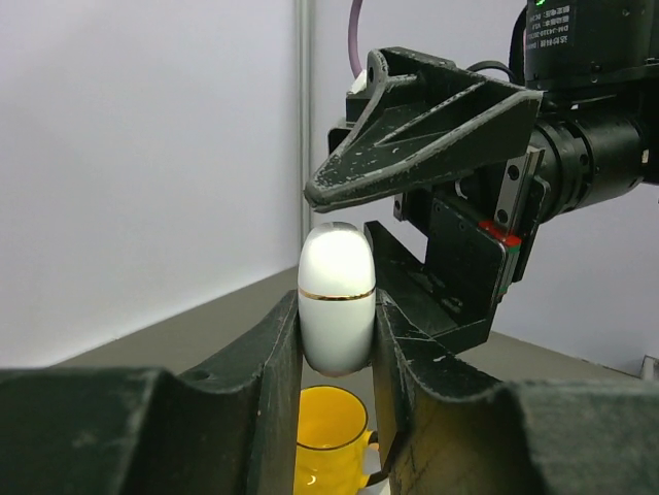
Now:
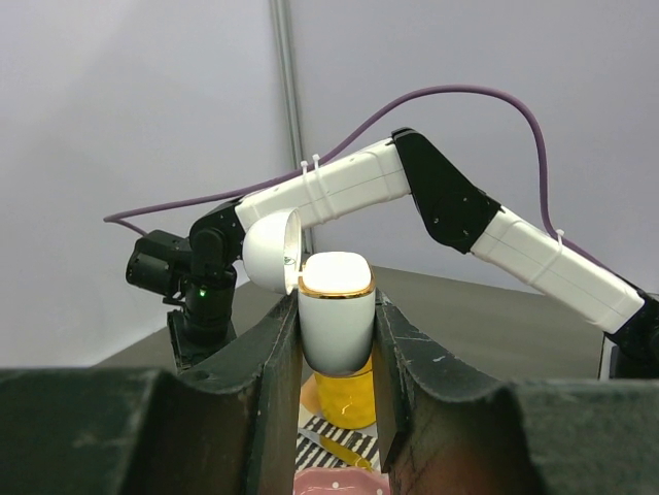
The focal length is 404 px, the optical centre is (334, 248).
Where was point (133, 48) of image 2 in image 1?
[128, 18]
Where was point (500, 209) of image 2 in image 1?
moved
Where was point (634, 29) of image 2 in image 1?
out of view
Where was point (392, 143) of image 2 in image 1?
moved
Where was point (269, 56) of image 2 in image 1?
[286, 48]
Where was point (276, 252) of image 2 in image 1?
moved
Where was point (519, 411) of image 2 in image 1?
on the gripper
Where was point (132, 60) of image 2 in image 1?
[125, 30]
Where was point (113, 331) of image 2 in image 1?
[66, 335]
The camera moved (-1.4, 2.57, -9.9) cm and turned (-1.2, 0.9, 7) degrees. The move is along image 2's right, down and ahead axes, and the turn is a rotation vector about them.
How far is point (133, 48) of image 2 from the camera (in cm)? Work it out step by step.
Match in image 1: (128, 18)
Lens distortion: small
Corrected for the turn = (128, 18) rotated by (1.2, -0.9, -7) degrees = (90, 33)
Disparity in x = 90 − 133 = -43 px
Pixels from centre = 90 − 334 = -244 px
Depth = (focal length × move right − pixels from centre × move ahead) / disparity = (404 × (-1.4) − (-244) × (-9.9)) / (-43) = (-565.6 − 2415.6) / (-43) = -2981.2 / (-43) = 69.3 cm
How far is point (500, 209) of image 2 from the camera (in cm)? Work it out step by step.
Match in image 1: it moved, so can't triangulate
Estimated depth ≈ 39.7 cm
